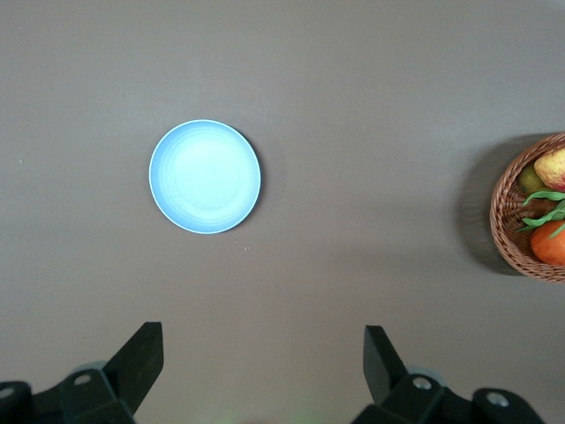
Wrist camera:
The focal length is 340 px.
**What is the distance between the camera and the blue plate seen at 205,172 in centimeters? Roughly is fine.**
It's 62cm away.

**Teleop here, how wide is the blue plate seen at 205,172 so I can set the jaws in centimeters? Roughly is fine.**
Something like 20cm.

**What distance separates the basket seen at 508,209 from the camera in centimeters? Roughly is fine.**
The basket seen at 508,209 sits about 59cm away.

